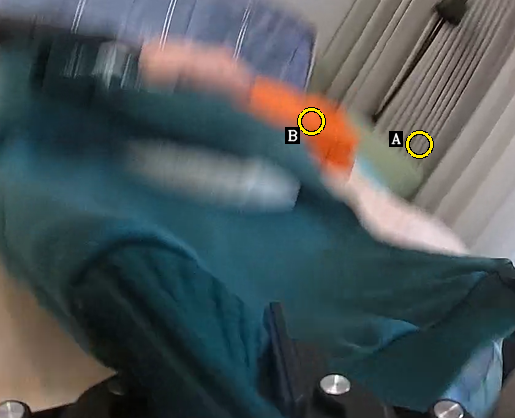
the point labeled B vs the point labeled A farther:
point labeled A
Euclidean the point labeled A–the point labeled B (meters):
0.94
